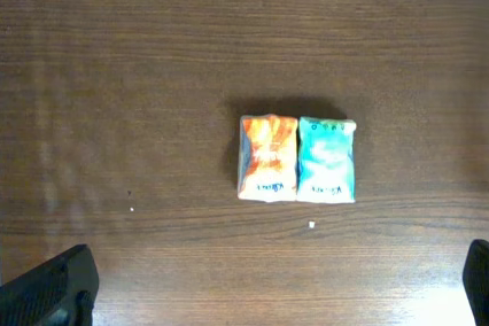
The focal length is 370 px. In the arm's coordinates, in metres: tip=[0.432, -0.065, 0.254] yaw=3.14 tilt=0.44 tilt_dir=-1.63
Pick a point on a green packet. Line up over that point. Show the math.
Green packet: pixel (326, 134)
Spot straight below the gripper: (274, 165)
Error right in the picture ≈ 0.045 m
Error up in the picture ≈ 0.028 m
Picture right, in the arm's axes = (cos(yaw), sin(yaw)) = (cos(3.14), sin(3.14)) = (-1.000, 0.002)
Picture up, in the arm's axes = (-sin(yaw), cos(yaw)) = (-0.002, -1.000)
Move = error right * picture right + error up * picture up = 0.045 * (-1.000, 0.002) + 0.028 * (-0.002, -1.000) = (-0.045, -0.028) m
Goal = tip + move = (0.432, -0.065) + (-0.045, -0.028) = (0.387, -0.093) m
Distance to move = sqrt((-0.045)^2 + (-0.028)^2) = 0.053 m
Already lined up (within 0.02 m)? 0.053 >= 0.02, so no
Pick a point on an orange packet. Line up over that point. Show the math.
Orange packet: pixel (268, 144)
Spot straight below the gripper: (274, 165)
Error right in the picture ≈ -0.006 m
Error up in the picture ≈ 0.019 m
Picture right, in the arm's axes = (cos(yaw), sin(yaw)) = (cos(3.14), sin(3.14)) = (-1.000, 0.002)
Picture up, in the arm's axes = (-sin(yaw), cos(yaw)) = (-0.002, -1.000)
Move = error right * picture right + error up * picture up = -0.006 * (-1.000, 0.002) + 0.019 * (-0.002, -1.000) = (0.006, -0.019) m
Goal = tip + move = (0.432, -0.065) + (0.006, -0.019) = (0.438, -0.084) m
Distance to move = sqrt(0.006^2 + (-0.019)^2) = 0.01992 m
Already lined up (within 0.02 m)? 0.01992 < 0.02, so yes
